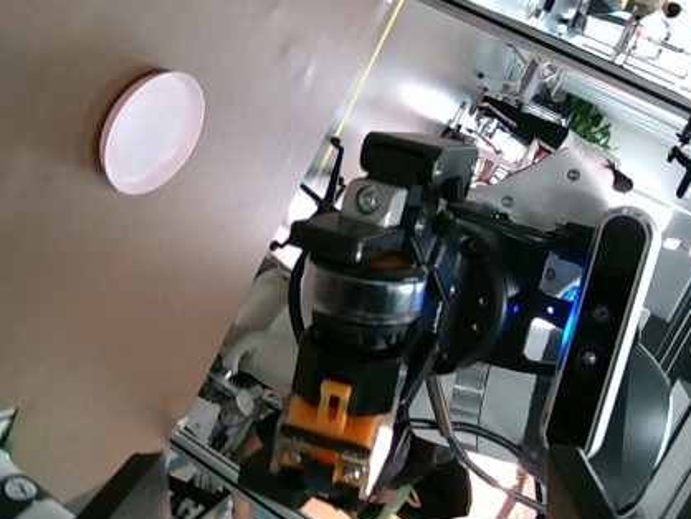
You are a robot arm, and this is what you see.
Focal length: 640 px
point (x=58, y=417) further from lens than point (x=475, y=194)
yes
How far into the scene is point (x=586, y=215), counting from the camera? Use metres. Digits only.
0.303
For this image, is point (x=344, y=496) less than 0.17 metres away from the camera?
no
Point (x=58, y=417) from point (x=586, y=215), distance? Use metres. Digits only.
1.059
